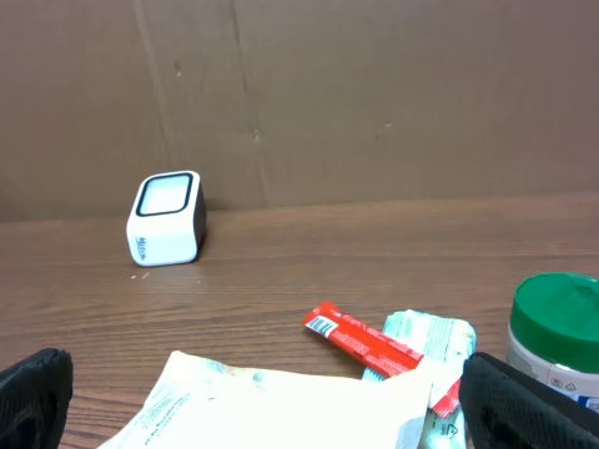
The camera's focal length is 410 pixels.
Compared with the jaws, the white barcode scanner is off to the left.
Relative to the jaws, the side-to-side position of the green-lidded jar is 6.3 inches to the right.
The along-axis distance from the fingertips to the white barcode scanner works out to 15.4 inches.
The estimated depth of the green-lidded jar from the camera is 8.2 inches.
